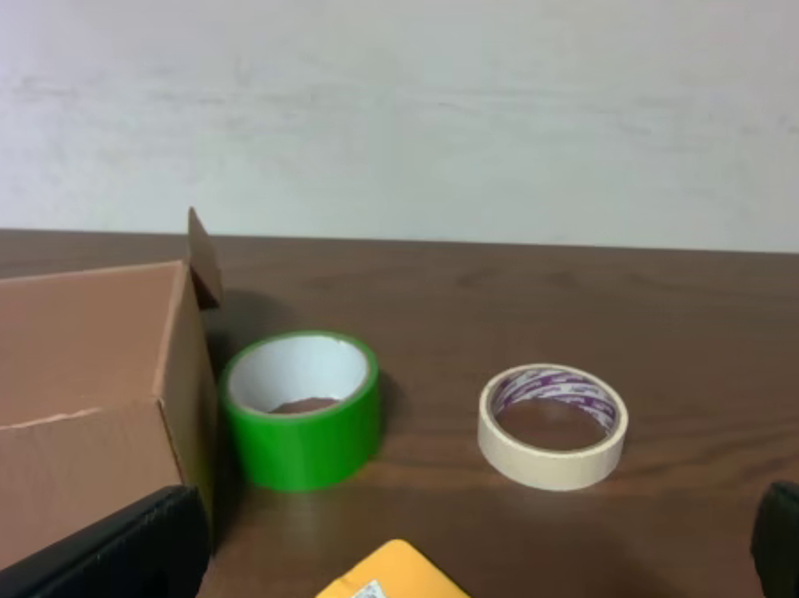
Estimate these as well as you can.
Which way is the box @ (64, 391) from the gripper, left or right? Left
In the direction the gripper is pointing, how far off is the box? 8.8 inches
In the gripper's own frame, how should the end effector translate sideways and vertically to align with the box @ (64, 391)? 9.9 inches to the left / 4.5 inches down
